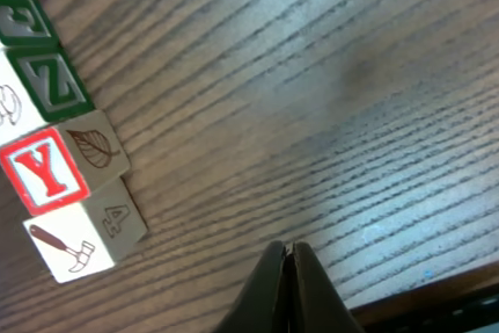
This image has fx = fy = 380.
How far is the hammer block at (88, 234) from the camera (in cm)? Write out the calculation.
Physical size ≈ 3.0 cm
Edges: (74, 203), (104, 270)
Size in pixels = sqrt((104 - 74)^2 + (270 - 203)^2) = 73 px
Distance = focal length * physical size / size in pixels = 380 * 3.0 / 73 = 15.6 cm
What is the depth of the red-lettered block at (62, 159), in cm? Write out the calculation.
Physical size ≈ 3.0 cm
Edges: (48, 127), (81, 199)
Size in pixels = sqrt((81 - 48)^2 + (199 - 127)^2) = 79 px
Distance = focal length * physical size / size in pixels = 380 * 3.0 / 79 = 14.4 cm
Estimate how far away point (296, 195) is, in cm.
16.6
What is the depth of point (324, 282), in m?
0.070
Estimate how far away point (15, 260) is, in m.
0.193
